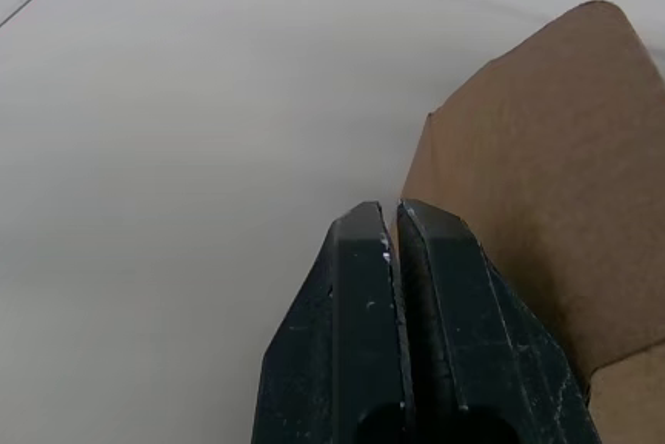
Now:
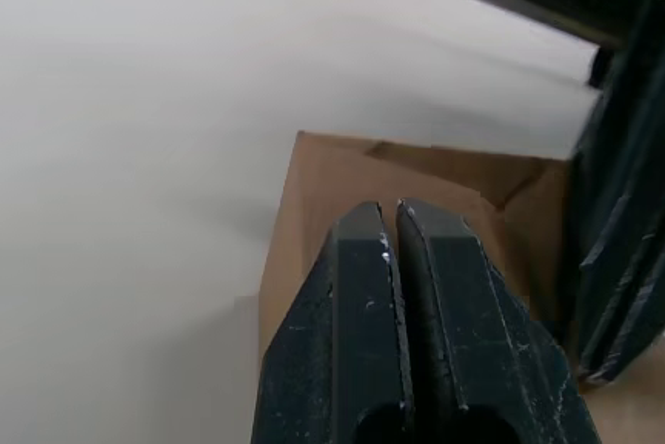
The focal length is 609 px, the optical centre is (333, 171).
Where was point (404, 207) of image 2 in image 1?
on the gripper
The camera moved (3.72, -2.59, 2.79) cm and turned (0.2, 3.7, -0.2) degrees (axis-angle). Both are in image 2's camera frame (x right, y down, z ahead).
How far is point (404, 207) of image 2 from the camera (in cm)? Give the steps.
Match in image 1: it moves with the camera, so can't triangulate
Depth ≈ 8.7 cm
